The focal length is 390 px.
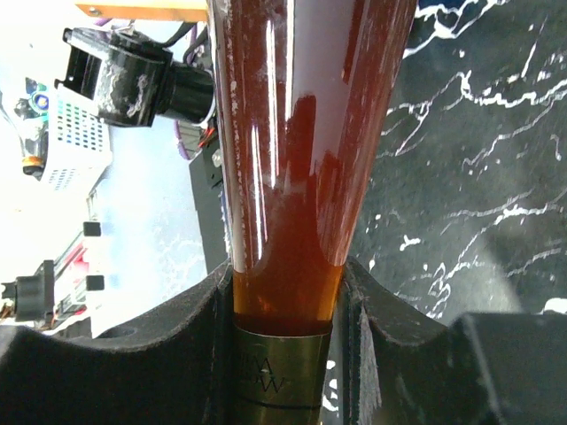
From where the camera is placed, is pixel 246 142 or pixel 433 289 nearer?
pixel 246 142

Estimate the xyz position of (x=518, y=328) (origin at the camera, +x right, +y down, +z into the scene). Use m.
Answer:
(0.021, 0.010, 0.032)

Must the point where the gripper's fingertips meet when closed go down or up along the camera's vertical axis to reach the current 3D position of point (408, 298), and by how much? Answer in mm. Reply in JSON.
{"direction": "down", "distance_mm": 39}

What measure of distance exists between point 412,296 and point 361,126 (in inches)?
7.25

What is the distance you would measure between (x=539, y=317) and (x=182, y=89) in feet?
1.386

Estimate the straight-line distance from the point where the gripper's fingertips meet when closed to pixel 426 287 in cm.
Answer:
13.3

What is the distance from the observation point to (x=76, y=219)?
2.800 ft

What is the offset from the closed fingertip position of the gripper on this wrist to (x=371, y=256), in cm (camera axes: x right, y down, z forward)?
(6.2, 1.3, 12.8)

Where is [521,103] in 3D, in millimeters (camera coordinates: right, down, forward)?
(134, -62, 205)

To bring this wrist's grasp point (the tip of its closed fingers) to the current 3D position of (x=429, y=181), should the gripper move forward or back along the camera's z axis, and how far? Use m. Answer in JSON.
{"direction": "forward", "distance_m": 0.097}

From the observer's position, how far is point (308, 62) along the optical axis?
9.0 cm

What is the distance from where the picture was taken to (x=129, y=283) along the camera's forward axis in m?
0.646

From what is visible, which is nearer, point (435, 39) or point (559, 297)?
point (559, 297)

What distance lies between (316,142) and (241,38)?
31mm

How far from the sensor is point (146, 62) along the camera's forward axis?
14.07 inches

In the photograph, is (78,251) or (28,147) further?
(78,251)

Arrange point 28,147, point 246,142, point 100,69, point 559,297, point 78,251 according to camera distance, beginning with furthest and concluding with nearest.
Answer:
point 78,251 > point 28,147 > point 100,69 > point 559,297 > point 246,142

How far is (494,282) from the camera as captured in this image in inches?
8.29

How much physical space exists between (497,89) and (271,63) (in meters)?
0.182

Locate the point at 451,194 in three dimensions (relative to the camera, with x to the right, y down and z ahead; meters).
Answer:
(0.106, -0.011, 0.234)

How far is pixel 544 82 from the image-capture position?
0.646 ft

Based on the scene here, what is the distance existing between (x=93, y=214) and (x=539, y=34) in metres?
0.814

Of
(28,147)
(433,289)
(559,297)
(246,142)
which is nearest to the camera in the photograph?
(246,142)

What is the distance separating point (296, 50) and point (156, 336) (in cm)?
6.8

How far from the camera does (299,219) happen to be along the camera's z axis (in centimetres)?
10.0

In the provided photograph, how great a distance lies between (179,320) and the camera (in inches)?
3.21

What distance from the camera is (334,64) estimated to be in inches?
3.58
